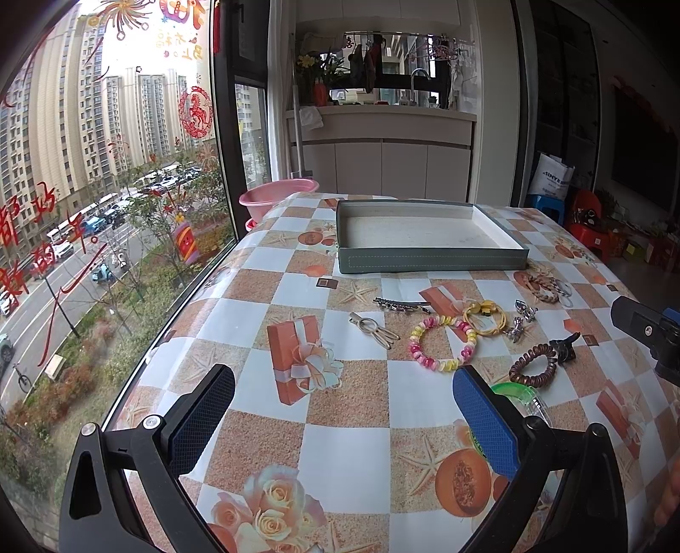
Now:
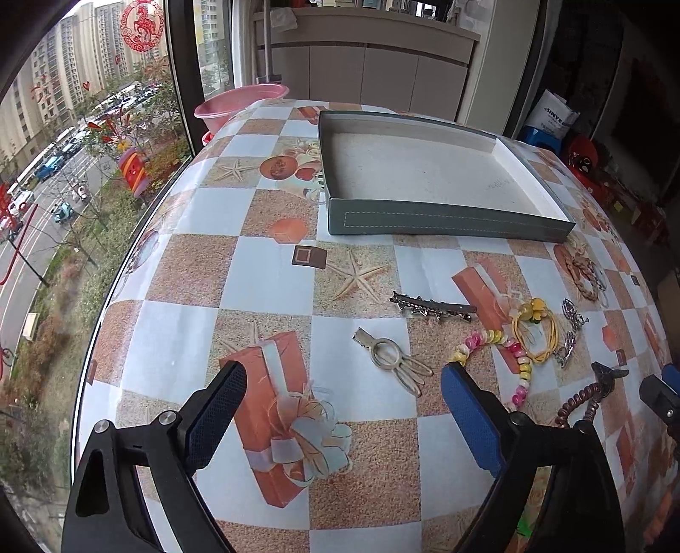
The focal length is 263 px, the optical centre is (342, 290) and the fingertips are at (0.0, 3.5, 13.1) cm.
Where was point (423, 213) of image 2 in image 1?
[401, 255]
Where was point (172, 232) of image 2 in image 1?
[240, 268]
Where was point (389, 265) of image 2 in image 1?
[376, 287]
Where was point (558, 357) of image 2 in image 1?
[508, 334]
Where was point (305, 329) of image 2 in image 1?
[321, 315]
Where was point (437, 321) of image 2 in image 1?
[404, 313]
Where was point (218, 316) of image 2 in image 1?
[269, 307]
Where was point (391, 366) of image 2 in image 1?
[371, 332]
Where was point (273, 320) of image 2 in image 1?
[302, 310]
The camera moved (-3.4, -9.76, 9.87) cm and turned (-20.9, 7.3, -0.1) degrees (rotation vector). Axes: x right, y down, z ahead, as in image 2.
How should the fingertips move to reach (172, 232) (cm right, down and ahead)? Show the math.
In image 1: (240, 268)
Lens distortion: too large to triangulate
Estimated depth ≈ 19.0 cm
Right of the camera ≈ -14.9 cm
Down from the camera ≈ -5.1 cm
Offset = (right, down, depth) - fingertips = (-14.9, -5.1, 19.0) - (0.0, 3.5, 13.1) = (-14.9, -8.6, 5.9) cm
Between the fingers? no
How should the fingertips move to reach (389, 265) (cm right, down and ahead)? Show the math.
In image 1: (376, 287)
Lens distortion: small
With the camera's turn undone = (376, 287) rotated by (20.9, -7.3, 0.1) degrees = (343, 186)
Shift in y = 186 - 265 = -79 px
Pixels from centre = 186 - 290 = -104 px
Depth = (focal length · move down - pixels from centre · move ahead) / shift = (263 · (-9.76) - (-104) · 9.87) / (-79) = (-2566.88 - (-1026.48)) / (-79) = -1540.4 / (-79) = 19.5 cm
Right of the camera = (x - centre x) · depth / focal length = (389 - 342) · 19.5 / 263 = 3.5 cm
Down from the camera = (y - centre y) · depth / focal length = (265 - 290) · 19.5 / 263 = -1.9 cm
Offset = (right, down, depth) - fingertips = (3.5, -1.9, 19.5) - (0.0, 3.5, 13.1) = (3.5, -5.4, 6.4) cm
Between the fingers? no
